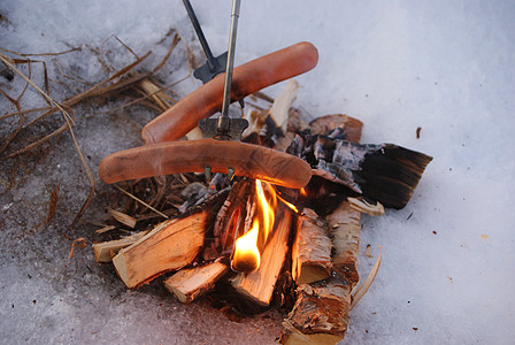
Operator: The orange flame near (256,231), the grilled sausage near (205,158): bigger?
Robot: The bigger of the two, the orange flame near (256,231) or the grilled sausage near (205,158), is the grilled sausage.
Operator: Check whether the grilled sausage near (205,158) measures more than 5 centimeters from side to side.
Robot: no
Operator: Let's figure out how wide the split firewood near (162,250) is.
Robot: To fit around the split firewood near (162,250), the fingers should spread 4.0 centimeters.
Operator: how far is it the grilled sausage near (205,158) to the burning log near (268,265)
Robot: Straight-line distance, the grilled sausage near (205,158) to the burning log near (268,265): 12.9 centimeters.
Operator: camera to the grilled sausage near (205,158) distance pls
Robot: The grilled sausage near (205,158) sits 30.9 centimeters from the camera.
